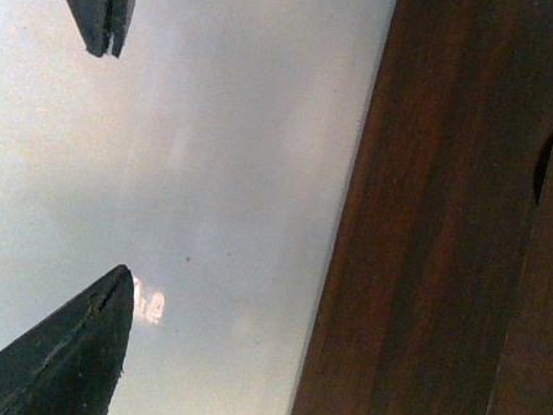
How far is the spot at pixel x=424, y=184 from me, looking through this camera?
0.192 m from the camera.

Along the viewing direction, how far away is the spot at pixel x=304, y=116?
Looks like 0.226 m.

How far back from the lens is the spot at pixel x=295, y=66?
Maybe 0.219 m.

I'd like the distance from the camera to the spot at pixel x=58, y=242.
Roughly 0.184 m.

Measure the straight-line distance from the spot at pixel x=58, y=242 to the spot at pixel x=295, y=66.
About 0.117 m.

